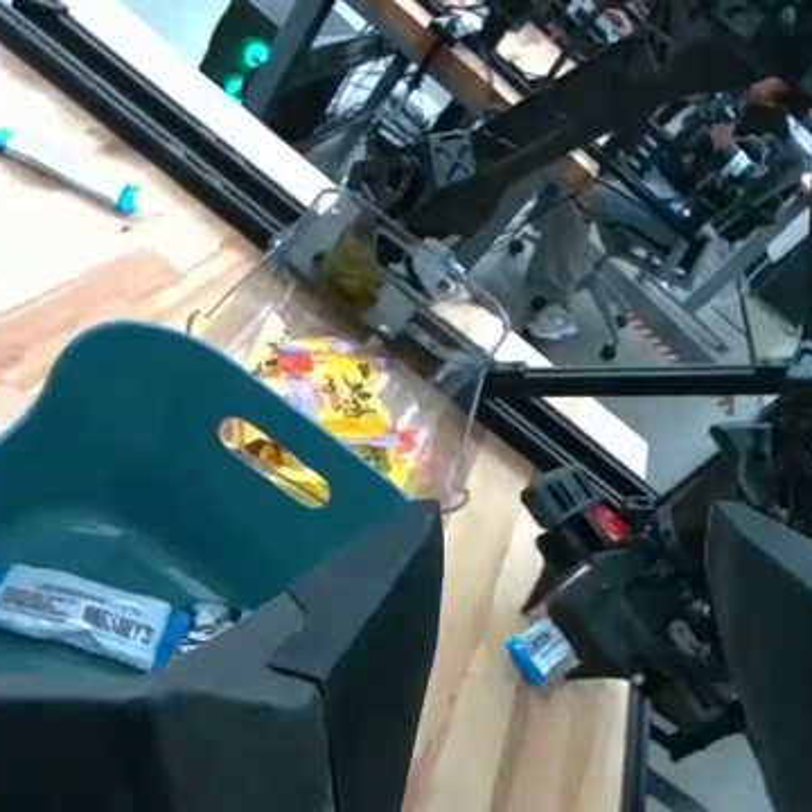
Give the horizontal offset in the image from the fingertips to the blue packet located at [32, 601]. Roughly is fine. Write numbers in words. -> Twenty-two centimetres left.
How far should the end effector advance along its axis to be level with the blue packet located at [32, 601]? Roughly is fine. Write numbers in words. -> Seventeen centimetres.
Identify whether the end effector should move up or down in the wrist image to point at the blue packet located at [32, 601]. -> Down.
